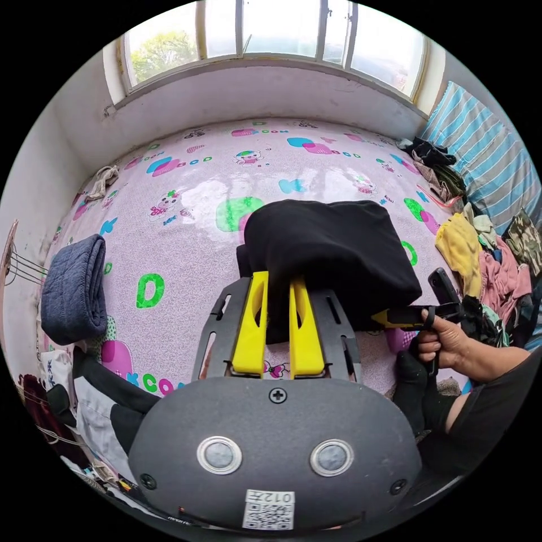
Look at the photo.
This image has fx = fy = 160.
Looking at this photo, is pixel (412,250) or pixel (216,284) farther from where the picture was taken?
pixel (412,250)
From the camera's viewpoint, is pixel (150,383) closer in than pixel (139,313)? Write 1 for yes and 0 for no.
1
Pixel (226,205) or pixel (346,168), farther from camera?
pixel (346,168)
How far is pixel (187,153) from me, looking through this camera in cm?
65.0 cm
Distance from pixel (412,250) to pixel (216,284) in cm?
65.0 cm
